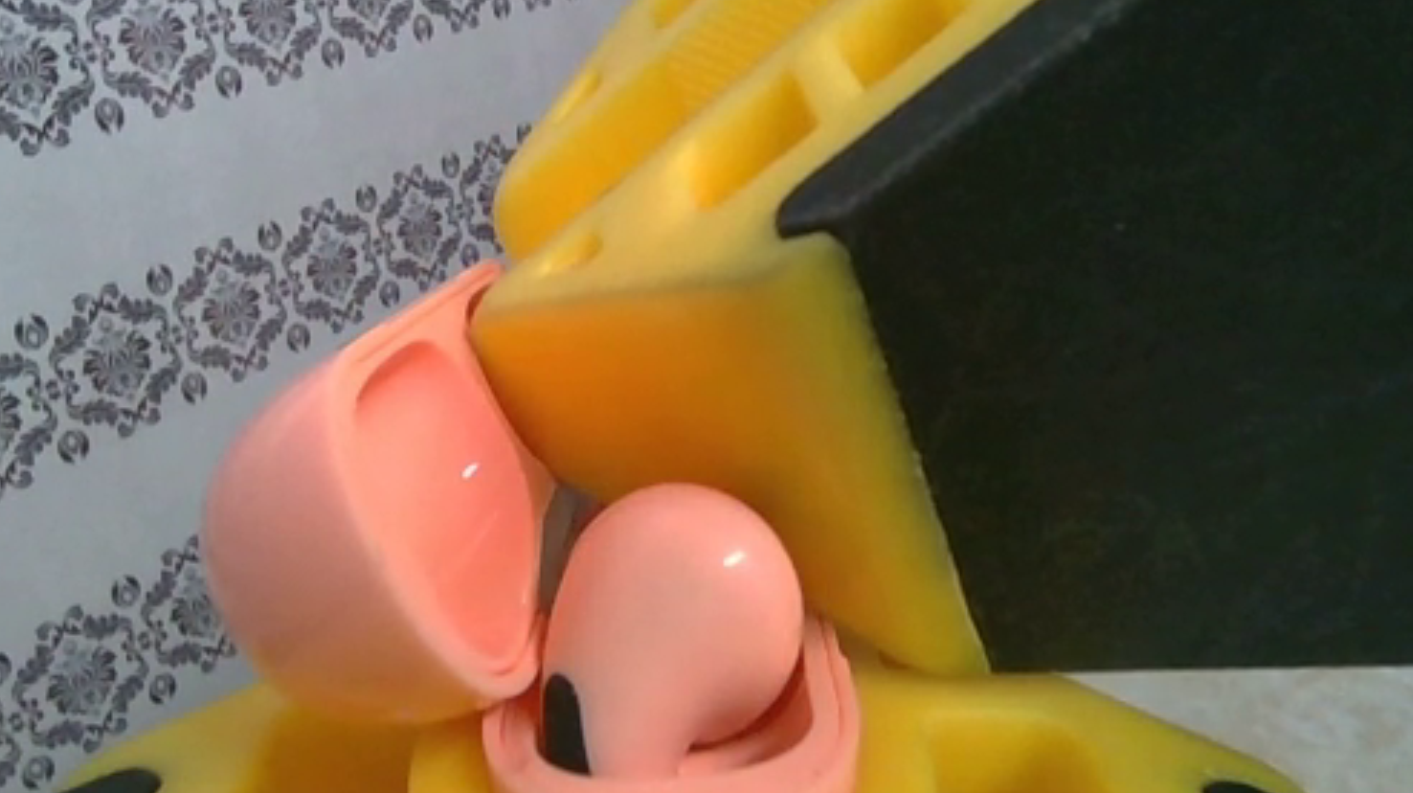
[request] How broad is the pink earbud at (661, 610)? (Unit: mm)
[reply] Best guess: 15 millimeters.
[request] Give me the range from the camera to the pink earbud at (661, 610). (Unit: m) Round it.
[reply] Maybe 0.07 meters.
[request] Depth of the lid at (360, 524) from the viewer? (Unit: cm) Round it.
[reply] The depth is 6 centimeters.
